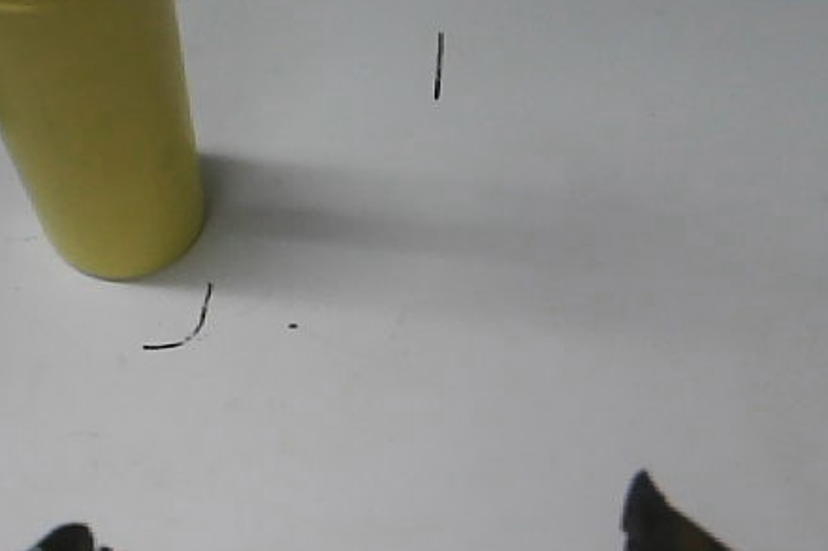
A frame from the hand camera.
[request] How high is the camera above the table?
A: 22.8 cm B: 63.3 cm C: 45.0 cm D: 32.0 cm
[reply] D
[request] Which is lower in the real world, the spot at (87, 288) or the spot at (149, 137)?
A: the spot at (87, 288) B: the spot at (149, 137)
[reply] A
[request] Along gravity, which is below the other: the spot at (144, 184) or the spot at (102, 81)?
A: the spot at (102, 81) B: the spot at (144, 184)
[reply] B
